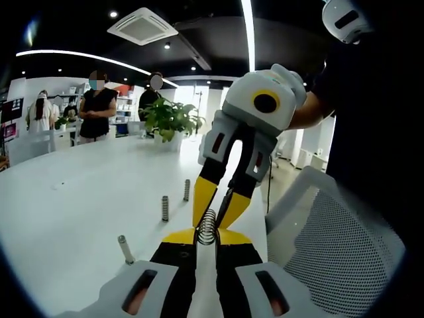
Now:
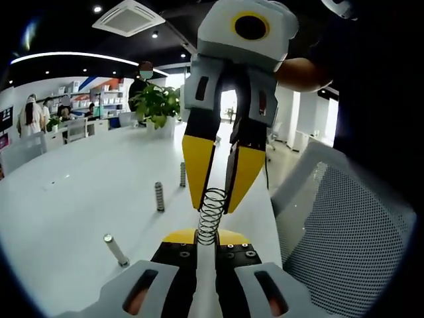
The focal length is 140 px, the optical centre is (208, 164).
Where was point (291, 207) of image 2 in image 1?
[282, 226]
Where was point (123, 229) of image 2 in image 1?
[131, 233]
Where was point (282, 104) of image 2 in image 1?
hidden
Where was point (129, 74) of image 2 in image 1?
[140, 82]
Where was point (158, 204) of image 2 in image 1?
[163, 214]
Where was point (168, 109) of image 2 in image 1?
[176, 124]
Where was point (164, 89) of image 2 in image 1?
[174, 104]
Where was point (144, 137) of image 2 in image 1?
[151, 149]
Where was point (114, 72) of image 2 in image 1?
[125, 79]
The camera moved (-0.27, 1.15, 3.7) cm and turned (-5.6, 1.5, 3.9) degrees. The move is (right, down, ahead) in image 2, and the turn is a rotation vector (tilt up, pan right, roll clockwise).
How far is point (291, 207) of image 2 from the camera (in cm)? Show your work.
Same point in image 1: (282, 226)
Lens distortion: too large to triangulate
Estimated depth ≈ 25.2 cm
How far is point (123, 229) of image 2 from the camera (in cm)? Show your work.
Same point in image 1: (131, 233)
Lens distortion: too large to triangulate
Estimated depth ≈ 17.7 cm
